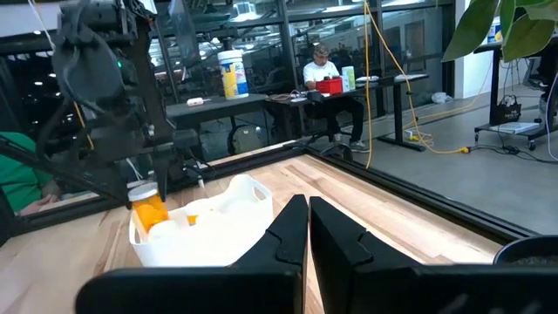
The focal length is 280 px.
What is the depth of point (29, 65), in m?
2.818
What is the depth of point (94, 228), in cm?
59.7
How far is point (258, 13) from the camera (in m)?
3.380
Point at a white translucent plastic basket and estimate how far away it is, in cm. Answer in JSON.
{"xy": [210, 243], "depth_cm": 37.9}
